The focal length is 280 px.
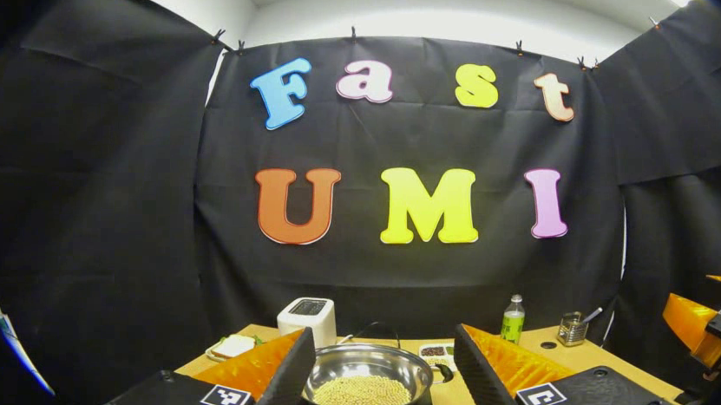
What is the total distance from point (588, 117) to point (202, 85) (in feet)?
5.41

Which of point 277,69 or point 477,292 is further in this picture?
point 277,69

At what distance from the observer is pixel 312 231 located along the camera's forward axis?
3.079 ft

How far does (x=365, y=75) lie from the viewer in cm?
100.9

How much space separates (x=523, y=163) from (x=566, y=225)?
31.5 centimetres

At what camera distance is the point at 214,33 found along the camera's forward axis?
1023mm

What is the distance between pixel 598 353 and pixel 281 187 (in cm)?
115.8

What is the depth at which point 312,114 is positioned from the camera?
1.00 metres

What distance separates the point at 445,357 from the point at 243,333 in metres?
0.62

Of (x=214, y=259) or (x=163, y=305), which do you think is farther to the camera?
(x=214, y=259)

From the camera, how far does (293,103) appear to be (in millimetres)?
1017

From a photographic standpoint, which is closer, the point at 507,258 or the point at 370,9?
the point at 507,258

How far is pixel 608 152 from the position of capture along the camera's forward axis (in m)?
0.77

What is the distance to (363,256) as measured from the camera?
2.997 ft

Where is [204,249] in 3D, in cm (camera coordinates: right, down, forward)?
(-58.6, 19.0, 90.2)

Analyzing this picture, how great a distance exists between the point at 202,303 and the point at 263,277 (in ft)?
0.91

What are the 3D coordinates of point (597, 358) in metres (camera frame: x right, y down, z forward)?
(0.566, 0.435, 0.376)

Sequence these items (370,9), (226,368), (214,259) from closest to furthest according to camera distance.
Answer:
(226,368) < (214,259) < (370,9)

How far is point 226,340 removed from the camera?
1.948 feet

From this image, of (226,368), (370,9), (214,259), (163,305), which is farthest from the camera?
(370,9)

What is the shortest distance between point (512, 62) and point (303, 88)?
0.92 metres

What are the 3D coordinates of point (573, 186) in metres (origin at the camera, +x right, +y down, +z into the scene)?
(0.805, -0.077, 0.824)

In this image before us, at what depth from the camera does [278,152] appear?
3.266 ft
